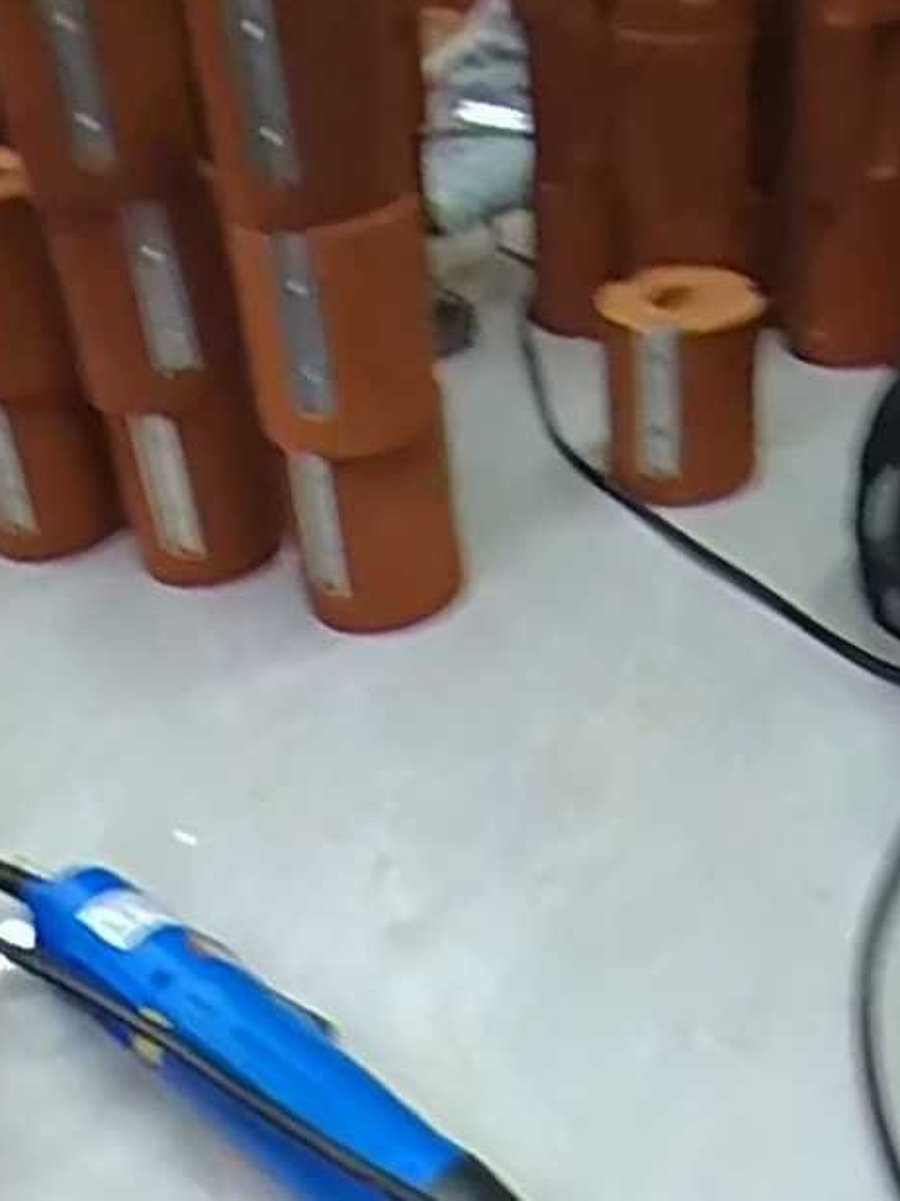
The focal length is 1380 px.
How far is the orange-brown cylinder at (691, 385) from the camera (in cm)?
69.5
